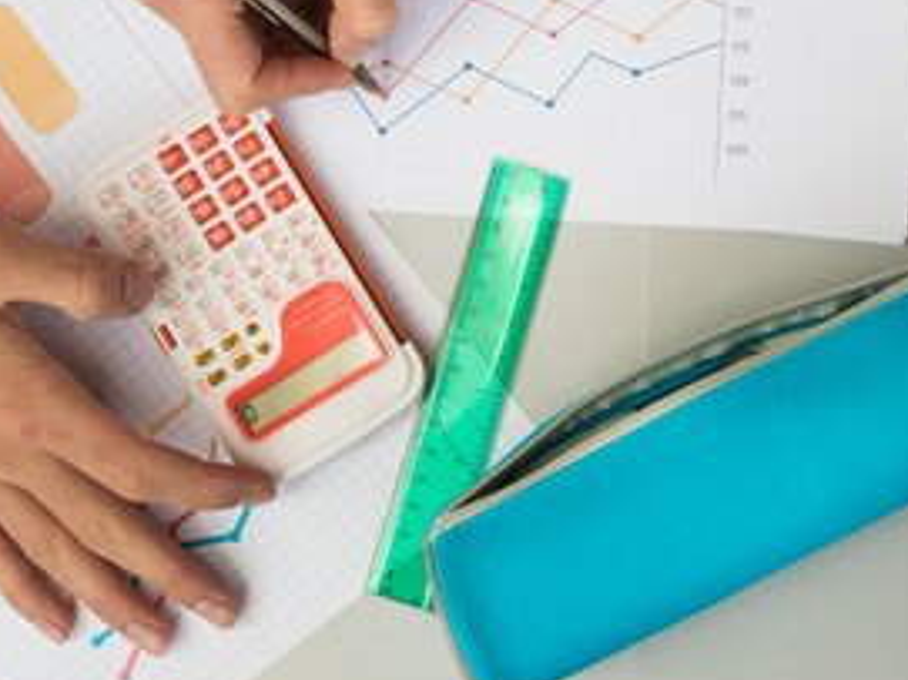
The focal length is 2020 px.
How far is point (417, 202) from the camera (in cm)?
68.9
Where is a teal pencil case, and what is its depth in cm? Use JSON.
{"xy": [735, 470], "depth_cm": 62.1}
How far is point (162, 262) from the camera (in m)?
0.698
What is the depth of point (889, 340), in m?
0.619
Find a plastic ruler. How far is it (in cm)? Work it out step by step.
Location: (470, 370)
Endpoints: (397, 601), (537, 172)
Span in pixels = √((537 − 397)² + (601 − 172)²) = 451 px
True span ≈ 15.2 cm
Distance from the camera = focal length × true span ÷ span in pixels = 2020 × 15.2 ÷ 451 = 68.1 cm
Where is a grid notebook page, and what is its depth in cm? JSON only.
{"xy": [18, 132], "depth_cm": 70.9}
